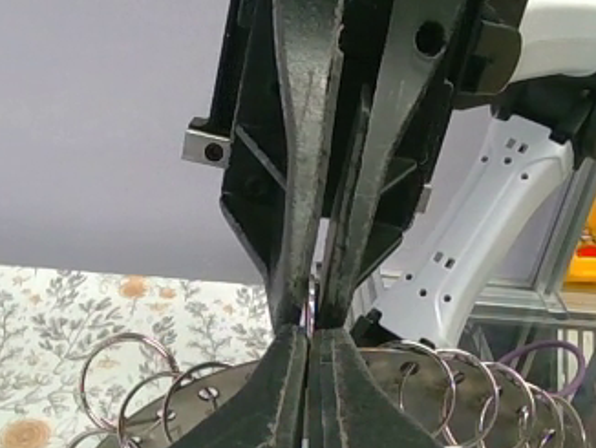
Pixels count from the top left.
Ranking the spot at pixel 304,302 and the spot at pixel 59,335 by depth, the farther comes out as the spot at pixel 59,335.
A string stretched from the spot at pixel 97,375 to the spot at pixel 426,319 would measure 0.33 m.
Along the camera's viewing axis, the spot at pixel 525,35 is 0.41 m out.
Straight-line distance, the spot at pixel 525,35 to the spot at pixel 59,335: 0.52 m.
